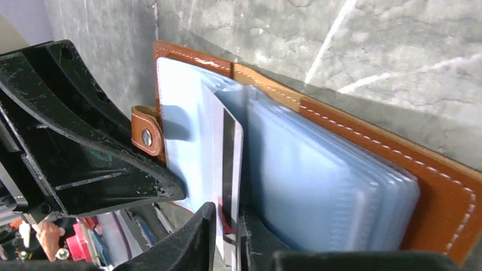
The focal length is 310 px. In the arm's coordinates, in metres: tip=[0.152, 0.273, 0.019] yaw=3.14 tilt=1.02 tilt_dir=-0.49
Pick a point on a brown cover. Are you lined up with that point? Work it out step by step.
Brown cover: pixel (460, 196)
Spot straight below the gripper: (227, 209)
Offset right in the picture ≈ 0.086 m
Offset up in the picture ≈ 0.046 m
Picture right, in the arm's axes = (cos(yaw), sin(yaw)) = (cos(3.14), sin(3.14)) = (-1.000, 0.002)
Picture up, in the arm's axes = (-sin(yaw), cos(yaw)) = (-0.002, -1.000)
Move = offset right · picture right + offset up · picture up = 0.086 · (-1.000, 0.002) + 0.046 · (-0.002, -1.000) = (-0.086, -0.046) m
New position = tip + move = (0.152, 0.273) + (-0.086, -0.046) = (0.066, 0.227) m
Distance to move = √((-0.086)² + (-0.046)²) = 0.098 m
Lined up (within 0.02 m)? 0.098 ≥ 0.02, so no
